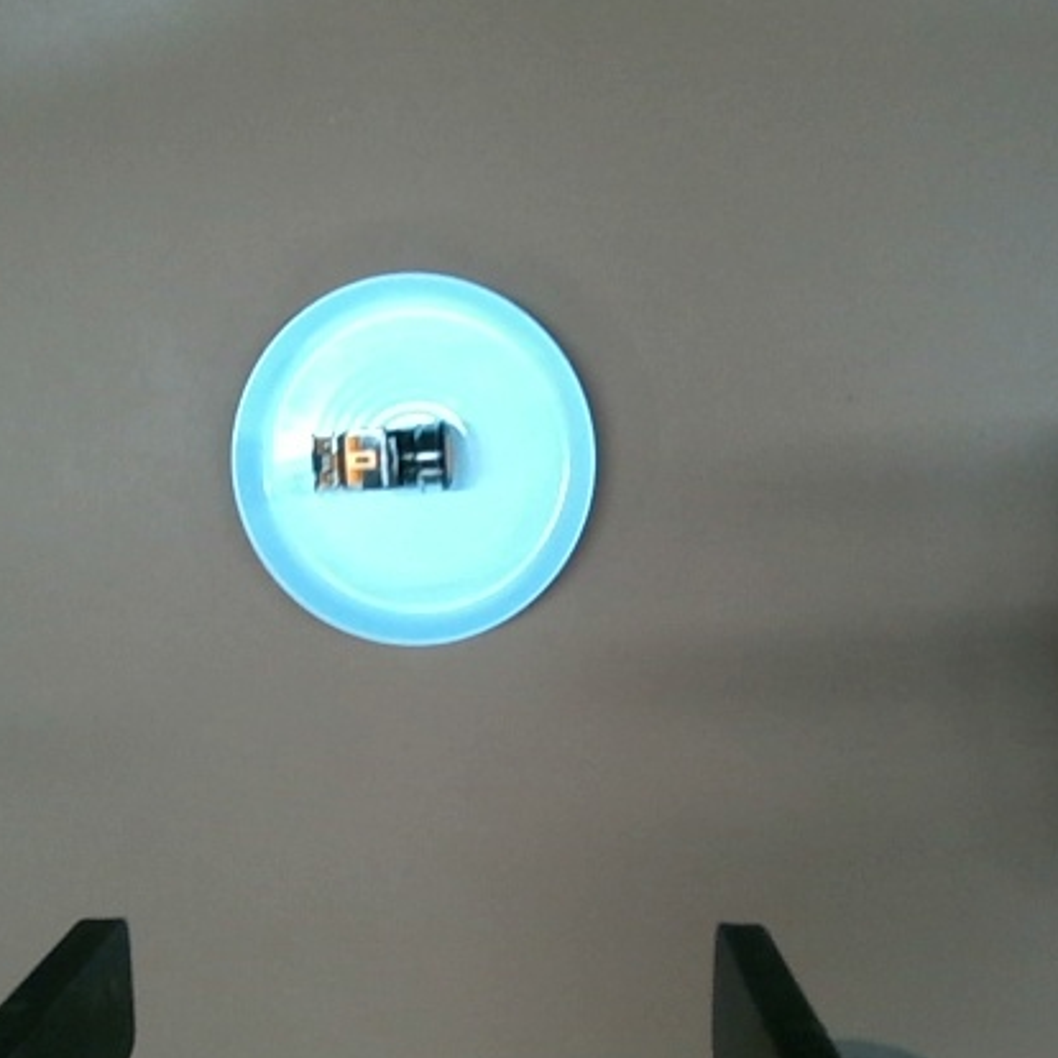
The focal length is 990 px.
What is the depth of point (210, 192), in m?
0.507
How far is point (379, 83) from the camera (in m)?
0.491
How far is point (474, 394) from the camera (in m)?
0.502
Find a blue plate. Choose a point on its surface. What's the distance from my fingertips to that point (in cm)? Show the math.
Where the fingertips would meet: pixel (423, 978), depth ≈ 16.4 cm
Blue plate: pixel (407, 566), depth ≈ 51.9 cm
Forward = object depth - fingertip depth = 51.9 - 16.4 = 35.5 cm
Right of the fingertips ≈ -3.1 cm
Down from the fingertips ≈ -8.2 cm
Straight-line distance = sqrt(forward^2 + right^2 + down^2) = sqrt(35.5^2 + (-3.1)^2 + (-8.2)^2) = 36.6 cm
